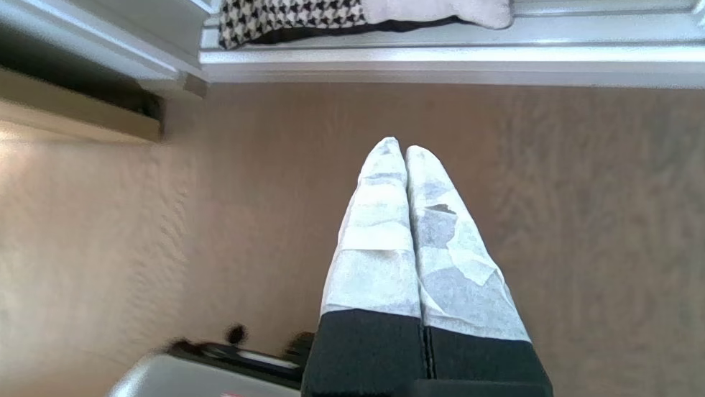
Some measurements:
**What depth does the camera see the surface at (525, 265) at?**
65.4 centimeters

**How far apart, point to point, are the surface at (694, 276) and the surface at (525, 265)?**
20.3 centimeters

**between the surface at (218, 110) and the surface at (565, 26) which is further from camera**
The surface at (218, 110)

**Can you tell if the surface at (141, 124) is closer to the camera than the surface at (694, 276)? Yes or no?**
No

